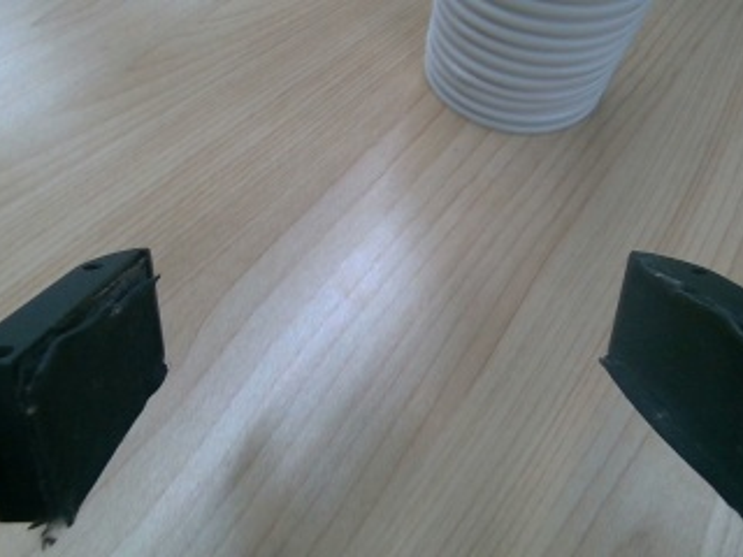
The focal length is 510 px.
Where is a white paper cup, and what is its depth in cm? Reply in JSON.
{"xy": [523, 56], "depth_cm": 16.5}
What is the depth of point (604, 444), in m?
0.14
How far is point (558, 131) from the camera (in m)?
0.19
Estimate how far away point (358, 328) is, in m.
0.15
